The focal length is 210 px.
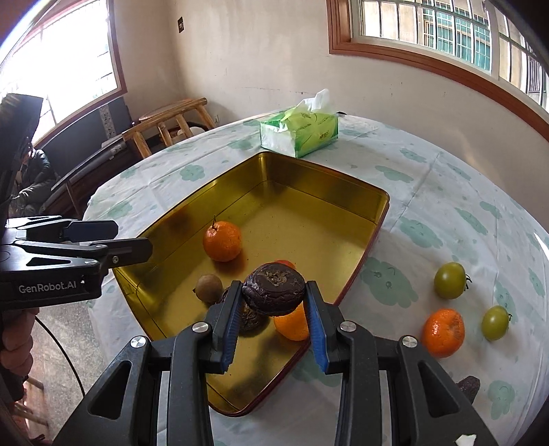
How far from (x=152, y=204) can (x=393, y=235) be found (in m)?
0.34

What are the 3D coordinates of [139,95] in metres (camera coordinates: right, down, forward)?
(-1.626, -1.674, 1.768)

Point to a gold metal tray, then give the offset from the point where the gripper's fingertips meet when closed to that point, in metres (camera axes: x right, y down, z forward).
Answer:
(275, 168), offset (0.001, -0.125, 0.149)

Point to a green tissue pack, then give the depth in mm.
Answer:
(299, 132), 318 mm

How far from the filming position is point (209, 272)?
0.20 m

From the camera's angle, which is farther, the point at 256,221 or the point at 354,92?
the point at 354,92

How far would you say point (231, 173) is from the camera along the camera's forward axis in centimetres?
24.5

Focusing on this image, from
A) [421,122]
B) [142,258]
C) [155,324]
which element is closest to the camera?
[142,258]

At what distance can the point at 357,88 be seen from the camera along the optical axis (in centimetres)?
74.3

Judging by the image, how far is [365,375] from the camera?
0.05 metres

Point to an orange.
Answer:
(443, 332)

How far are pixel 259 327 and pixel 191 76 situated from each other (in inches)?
98.22

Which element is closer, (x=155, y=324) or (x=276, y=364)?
(x=276, y=364)

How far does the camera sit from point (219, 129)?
1.630 feet

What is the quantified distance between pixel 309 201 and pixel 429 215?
6.82 inches

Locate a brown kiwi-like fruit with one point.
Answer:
[209,288]

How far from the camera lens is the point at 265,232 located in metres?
0.23

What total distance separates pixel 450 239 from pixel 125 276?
15.14 inches

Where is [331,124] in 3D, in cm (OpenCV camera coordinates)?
(11.4, -21.1, 35.8)

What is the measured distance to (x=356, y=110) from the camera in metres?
0.82

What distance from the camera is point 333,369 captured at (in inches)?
2.49
